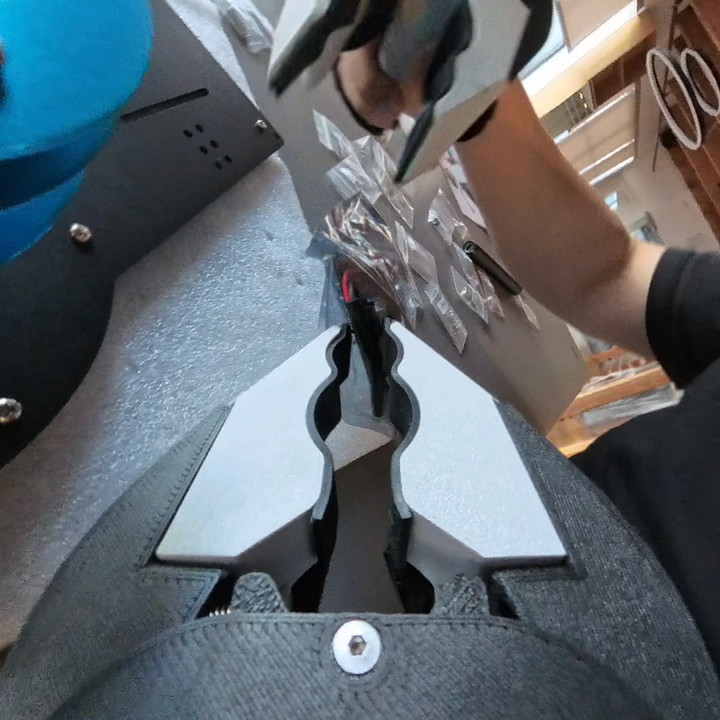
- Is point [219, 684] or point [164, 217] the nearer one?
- point [219, 684]
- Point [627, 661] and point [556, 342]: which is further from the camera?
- point [556, 342]
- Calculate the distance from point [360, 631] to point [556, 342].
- 74 cm
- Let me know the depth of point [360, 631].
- 5 cm
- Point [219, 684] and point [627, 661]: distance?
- 5 cm
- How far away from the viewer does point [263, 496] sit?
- 7 cm
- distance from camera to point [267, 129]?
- 23 cm
